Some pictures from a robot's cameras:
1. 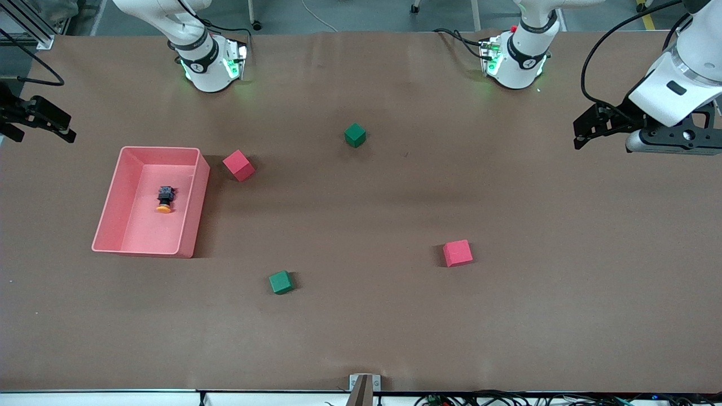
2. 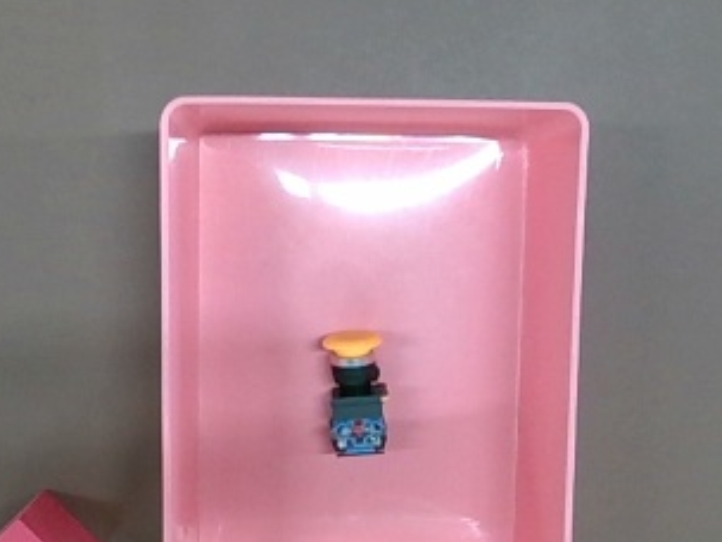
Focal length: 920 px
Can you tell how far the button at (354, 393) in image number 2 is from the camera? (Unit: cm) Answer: Roughly 59.5 centimetres
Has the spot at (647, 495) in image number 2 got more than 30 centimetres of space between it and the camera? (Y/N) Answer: Y
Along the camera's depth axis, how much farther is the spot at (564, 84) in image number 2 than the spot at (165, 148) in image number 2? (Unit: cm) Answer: Roughly 10.8 centimetres
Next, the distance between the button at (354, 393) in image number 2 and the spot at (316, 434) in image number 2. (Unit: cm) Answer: Roughly 5.2 centimetres
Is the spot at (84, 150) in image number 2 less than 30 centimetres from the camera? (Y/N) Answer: N
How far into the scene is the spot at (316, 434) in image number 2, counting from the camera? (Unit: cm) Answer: Roughly 62.6 centimetres
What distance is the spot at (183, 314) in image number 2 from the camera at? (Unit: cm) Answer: Roughly 56.0 centimetres
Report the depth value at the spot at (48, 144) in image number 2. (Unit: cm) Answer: Roughly 59.9 centimetres
